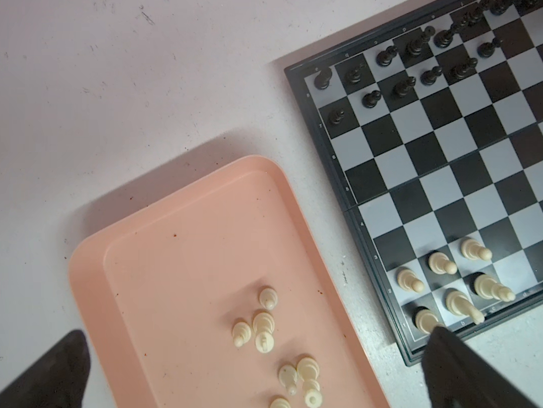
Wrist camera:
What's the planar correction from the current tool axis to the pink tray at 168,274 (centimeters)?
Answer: left: 7.2; down: 13.0
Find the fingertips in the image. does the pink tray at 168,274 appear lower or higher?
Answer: higher
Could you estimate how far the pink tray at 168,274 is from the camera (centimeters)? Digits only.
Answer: 29.9
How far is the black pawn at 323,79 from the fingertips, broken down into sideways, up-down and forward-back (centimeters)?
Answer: right: 6.2; up: 1.8; forward: 22.0
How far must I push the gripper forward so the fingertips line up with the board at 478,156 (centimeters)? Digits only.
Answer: 19.1
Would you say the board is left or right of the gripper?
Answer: right
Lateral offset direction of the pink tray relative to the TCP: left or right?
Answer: left
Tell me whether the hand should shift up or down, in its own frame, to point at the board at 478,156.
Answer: down
